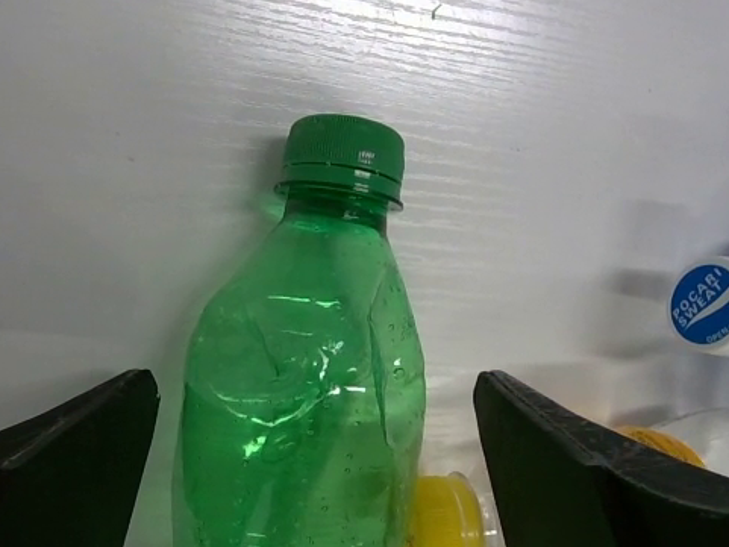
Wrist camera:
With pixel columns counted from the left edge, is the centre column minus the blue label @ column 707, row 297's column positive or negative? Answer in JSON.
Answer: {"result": "negative"}
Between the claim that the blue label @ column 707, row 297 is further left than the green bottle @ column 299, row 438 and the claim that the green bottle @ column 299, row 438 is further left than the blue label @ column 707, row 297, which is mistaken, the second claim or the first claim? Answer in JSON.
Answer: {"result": "the first claim"}
